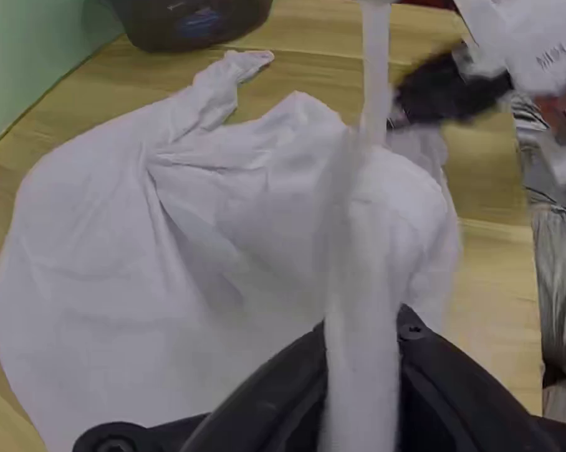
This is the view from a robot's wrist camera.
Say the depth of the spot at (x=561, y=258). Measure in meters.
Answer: 0.359 m or so.
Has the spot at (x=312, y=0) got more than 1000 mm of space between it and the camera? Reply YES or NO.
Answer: NO.
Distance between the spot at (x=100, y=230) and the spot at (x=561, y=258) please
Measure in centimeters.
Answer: Around 53.4 cm, point to point.
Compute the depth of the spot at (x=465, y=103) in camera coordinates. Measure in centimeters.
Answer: The camera is 22.6 cm from the spot at (x=465, y=103).
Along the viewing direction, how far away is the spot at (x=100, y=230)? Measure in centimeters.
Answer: That's 33.3 cm.
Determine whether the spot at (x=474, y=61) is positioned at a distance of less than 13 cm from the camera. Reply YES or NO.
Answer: NO.
